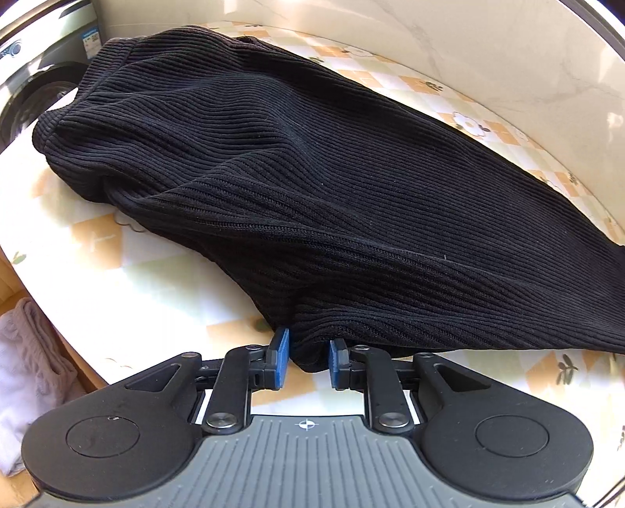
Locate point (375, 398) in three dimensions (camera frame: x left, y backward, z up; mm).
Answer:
(-16, -69, -35)

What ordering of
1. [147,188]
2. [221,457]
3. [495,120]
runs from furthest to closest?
[495,120] → [147,188] → [221,457]

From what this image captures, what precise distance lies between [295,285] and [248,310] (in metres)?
0.039

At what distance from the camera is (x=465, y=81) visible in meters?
0.360

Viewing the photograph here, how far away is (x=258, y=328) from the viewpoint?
15.5cm

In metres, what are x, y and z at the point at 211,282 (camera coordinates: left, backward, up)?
(0.060, -0.164, -0.010)

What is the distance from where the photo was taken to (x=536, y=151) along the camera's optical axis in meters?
0.298

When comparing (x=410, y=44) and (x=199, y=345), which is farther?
(x=410, y=44)

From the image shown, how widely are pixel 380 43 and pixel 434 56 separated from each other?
9.4 cm

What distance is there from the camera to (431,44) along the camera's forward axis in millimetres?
344

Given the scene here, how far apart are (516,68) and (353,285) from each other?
0.462 metres

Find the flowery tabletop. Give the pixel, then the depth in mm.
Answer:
[129,281], 156 mm

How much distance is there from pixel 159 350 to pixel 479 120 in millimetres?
419

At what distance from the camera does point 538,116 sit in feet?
1.034

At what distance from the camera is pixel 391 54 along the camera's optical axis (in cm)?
38.5

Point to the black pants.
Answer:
(313, 188)

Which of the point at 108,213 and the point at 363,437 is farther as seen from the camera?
the point at 108,213

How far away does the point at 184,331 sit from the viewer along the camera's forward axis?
14.9 cm

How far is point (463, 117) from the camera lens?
11.66 inches
